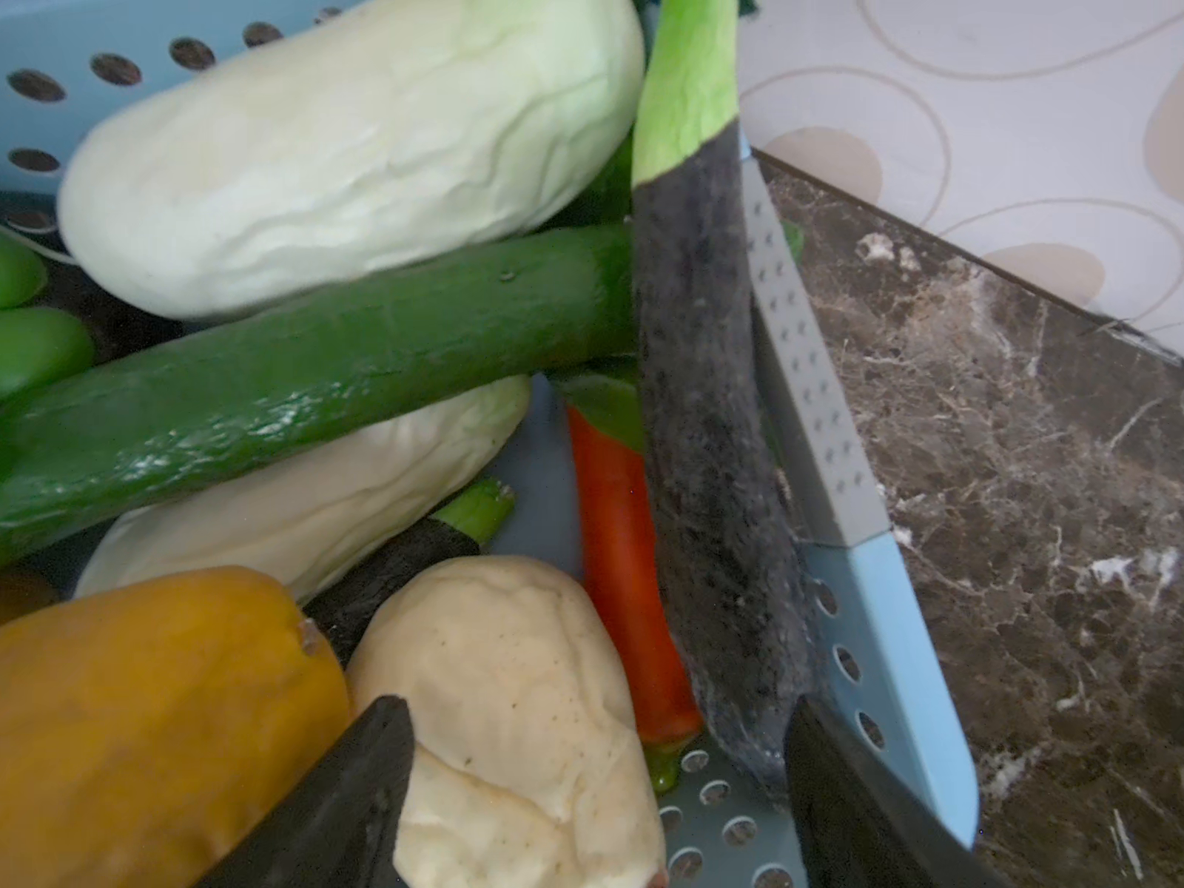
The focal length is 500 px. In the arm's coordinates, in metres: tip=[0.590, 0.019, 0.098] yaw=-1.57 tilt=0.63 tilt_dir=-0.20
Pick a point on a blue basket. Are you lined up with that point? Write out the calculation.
Blue basket: at (7, 72)
Spot straight below the gripper: (585, 712)
Gap right in the image ≈ -0.114 m
Gap up in the image ≈ 0.118 m
Image right, in the arm's axes = (cos(yaw), sin(yaw)) = (cos(-1.57), sin(-1.57)) = (0.001, -1.000)
Image up, in the arm's axes = (-sin(yaw), cos(yaw)) = (1.000, 0.001)
Move = gap right · image right + gap up · image up = -0.114 · (0.001, -1.000) + 0.118 · (1.000, 0.001) = (0.118, 0.114) m
Target = tip + move = (0.590, 0.019) + (0.118, 0.114) = (0.708, 0.133) m
Length of the move = √(0.118² + 0.114²) = 0.164 m
Lined up (within 0.02 m)? 0.164 ≥ 0.02, so no
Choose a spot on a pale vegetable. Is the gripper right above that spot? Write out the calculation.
Pale vegetable: at (530, 803)
Spot straight below the gripper: (585, 712)
Gap right in the image ≈ -0.011 m
Gap up in the image ≈ -0.014 m
Image right, in the arm's axes = (cos(yaw), sin(yaw)) = (cos(-1.57), sin(-1.57)) = (0.001, -1.000)
Image up, in the arm's axes = (-sin(yaw), cos(yaw)) = (1.000, 0.001)
Move = gap right · image right + gap up · image up = -0.011 · (0.001, -1.000) + (-0.014) · (1.000, 0.001) = (-0.014, 0.011) m
Target = tip + move = (0.590, 0.019) + (-0.014, 0.011) = (0.576, 0.030) m
Length of the move = √((-0.014)² + 0.011²) = 0.018 m
Lined up (within 0.02 m)? 0.018 < 0.02, so yes
